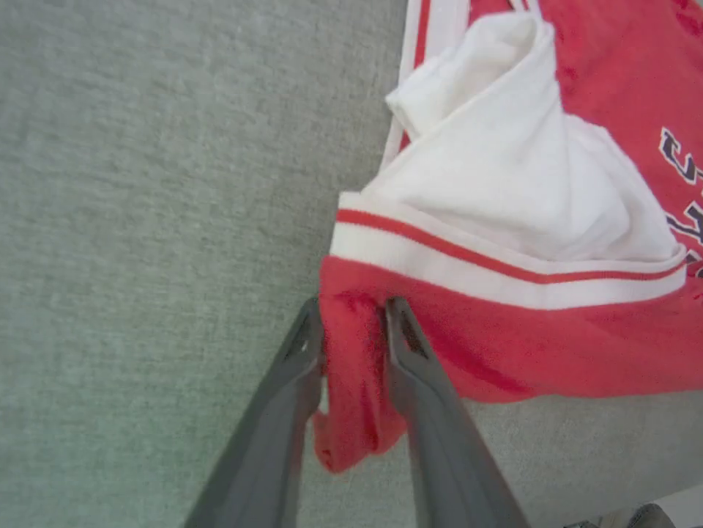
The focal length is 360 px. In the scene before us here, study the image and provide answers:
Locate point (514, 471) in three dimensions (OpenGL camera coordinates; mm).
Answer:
(72, -92, -158)

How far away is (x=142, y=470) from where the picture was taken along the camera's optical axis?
0.095 m

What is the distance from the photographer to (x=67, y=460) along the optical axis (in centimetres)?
8.8

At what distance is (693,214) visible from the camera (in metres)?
0.172

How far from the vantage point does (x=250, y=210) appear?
9.6 cm

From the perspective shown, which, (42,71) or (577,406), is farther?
(577,406)

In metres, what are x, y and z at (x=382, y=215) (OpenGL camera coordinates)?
(0.008, 0.013, -0.097)

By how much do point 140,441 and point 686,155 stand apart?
0.861ft

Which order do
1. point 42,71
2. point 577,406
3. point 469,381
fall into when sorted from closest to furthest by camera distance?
point 42,71
point 469,381
point 577,406

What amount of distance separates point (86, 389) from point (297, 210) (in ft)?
0.218

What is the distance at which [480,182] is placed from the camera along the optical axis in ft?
0.325

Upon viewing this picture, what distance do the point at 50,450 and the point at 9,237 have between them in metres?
0.050

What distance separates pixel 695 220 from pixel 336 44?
19.8 centimetres

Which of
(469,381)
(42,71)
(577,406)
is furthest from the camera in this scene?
(577,406)

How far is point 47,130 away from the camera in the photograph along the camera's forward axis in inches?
3.11

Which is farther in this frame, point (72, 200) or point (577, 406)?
point (577, 406)

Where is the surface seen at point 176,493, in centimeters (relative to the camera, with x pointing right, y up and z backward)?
(-4.7, -6.2, -10.0)

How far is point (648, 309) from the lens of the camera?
146 mm

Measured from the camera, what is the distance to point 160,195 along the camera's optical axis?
0.088 meters

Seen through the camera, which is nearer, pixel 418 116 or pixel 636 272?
pixel 418 116

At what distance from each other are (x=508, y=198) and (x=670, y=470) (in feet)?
0.816

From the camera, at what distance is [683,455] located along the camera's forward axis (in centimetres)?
22.0
